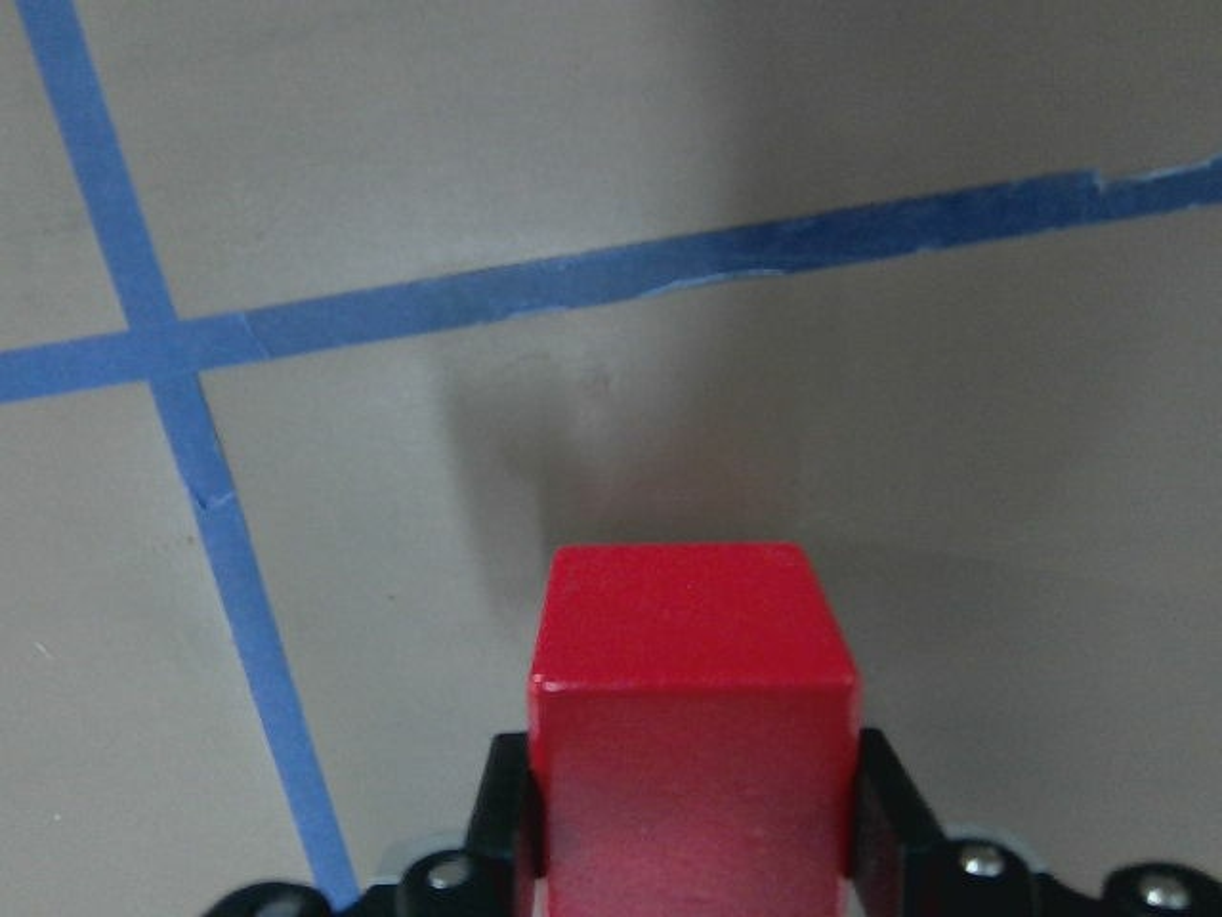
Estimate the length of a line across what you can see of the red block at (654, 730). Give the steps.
Actual size ≈ 4.9 cm
Opposite edges: (529, 730), (856, 730)
Apparent size = 856 - 529 = 327 px
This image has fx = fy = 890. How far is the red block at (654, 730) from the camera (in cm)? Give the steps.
Depth = focal length * actual size / apparent size = 890 * 4.9 / 327 = 13.3 cm
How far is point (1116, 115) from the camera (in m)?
0.155
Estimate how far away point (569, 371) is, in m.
0.172
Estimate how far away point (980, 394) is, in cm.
17.1
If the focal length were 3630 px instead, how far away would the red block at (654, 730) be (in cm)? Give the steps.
Depth = focal length * actual size / apparent size = 3630 * 4.9 / 327 = 54.4 cm
